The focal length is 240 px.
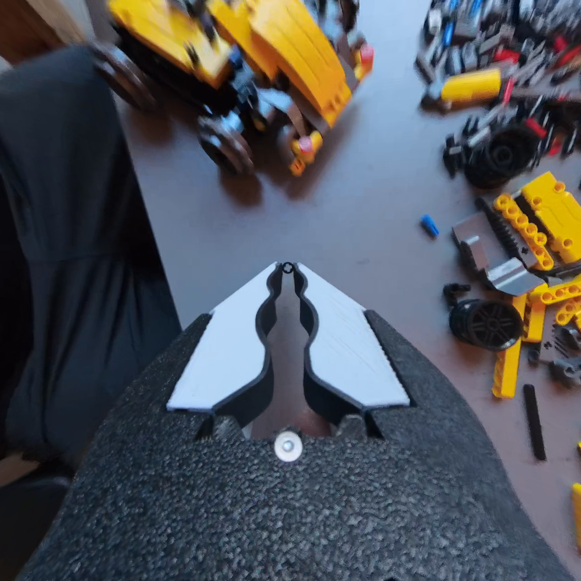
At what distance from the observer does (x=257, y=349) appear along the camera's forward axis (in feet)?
0.262

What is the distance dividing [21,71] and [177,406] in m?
0.436

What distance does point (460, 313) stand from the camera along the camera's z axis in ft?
0.507

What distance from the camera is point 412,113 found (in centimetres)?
17.0

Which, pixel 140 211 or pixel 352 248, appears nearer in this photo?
pixel 352 248

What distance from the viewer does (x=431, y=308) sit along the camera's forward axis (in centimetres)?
16.5

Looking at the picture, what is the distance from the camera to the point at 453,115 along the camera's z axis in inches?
6.67

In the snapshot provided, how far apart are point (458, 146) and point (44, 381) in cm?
42.3

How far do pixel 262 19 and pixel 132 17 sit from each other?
3.16 inches

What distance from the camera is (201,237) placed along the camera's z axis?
0.568 feet

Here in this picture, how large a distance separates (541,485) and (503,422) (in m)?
0.044

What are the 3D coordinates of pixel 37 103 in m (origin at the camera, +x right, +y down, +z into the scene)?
(-0.273, -0.201, 0.263)

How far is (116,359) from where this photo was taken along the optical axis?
0.886ft

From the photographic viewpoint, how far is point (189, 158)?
0.575 feet

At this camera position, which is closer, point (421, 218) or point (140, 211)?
point (421, 218)

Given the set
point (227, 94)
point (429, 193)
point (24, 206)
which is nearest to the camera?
point (227, 94)

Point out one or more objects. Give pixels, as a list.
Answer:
- yellow model car (251, 72)

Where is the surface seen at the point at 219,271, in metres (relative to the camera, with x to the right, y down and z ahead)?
(-0.050, -0.013, 0.172)
